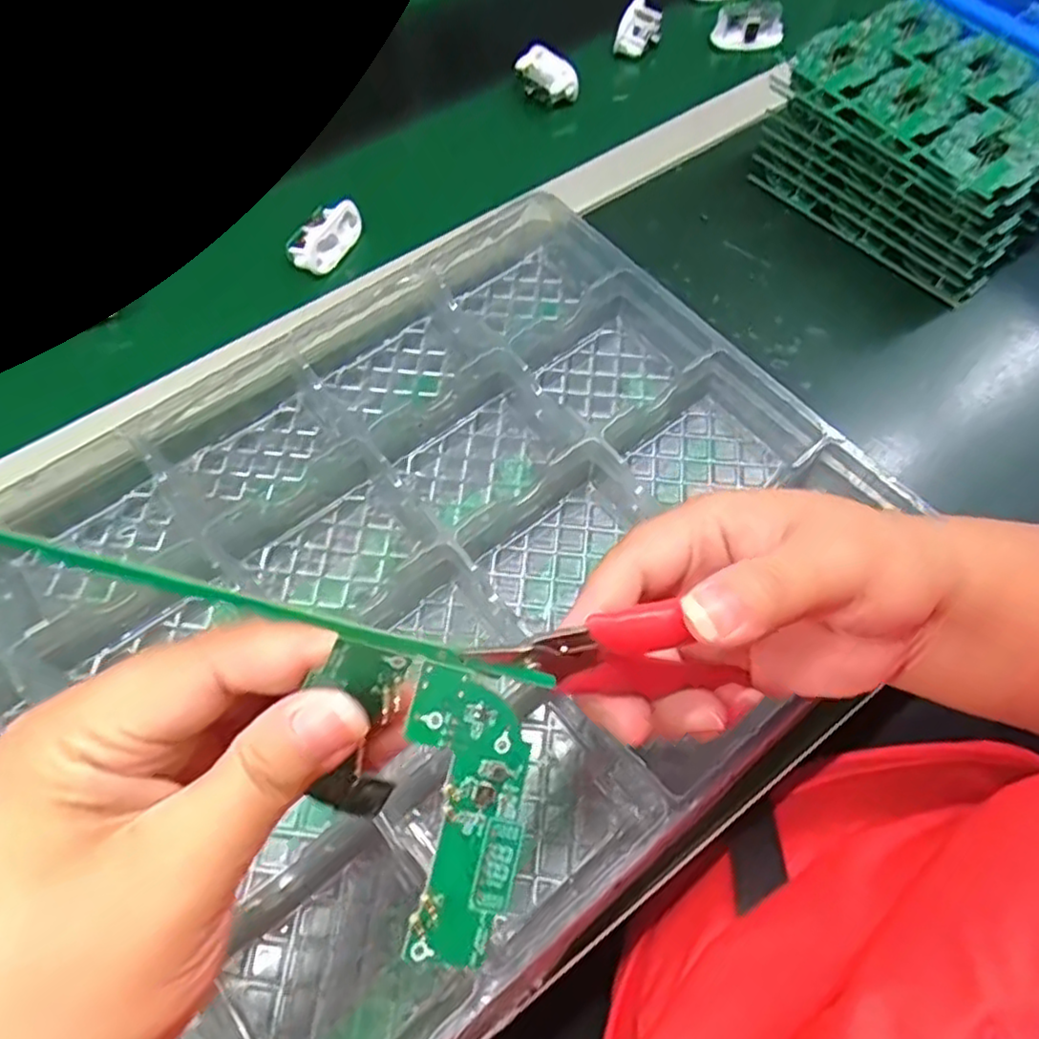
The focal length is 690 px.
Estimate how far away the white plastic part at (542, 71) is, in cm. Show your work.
Endpoints: (517, 59), (577, 98)
Physical size ≈ 5.7 cm
Apparent size = sqrt((577 - 517)^2 + (98 - 59)^2) = 72 px
Depth = focal length * physical size / apparent size = 690 * 5.7 / 72 = 54.6 cm
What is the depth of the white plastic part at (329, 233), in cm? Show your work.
Endpoints: (356, 205), (298, 270)
Physical size ≈ 6.0 cm
Apparent size = sqrt((356 - 298)^2 + (270 - 205)^2) = 87 px
Depth = focal length * physical size / apparent size = 690 * 6.0 / 87 = 47.6 cm
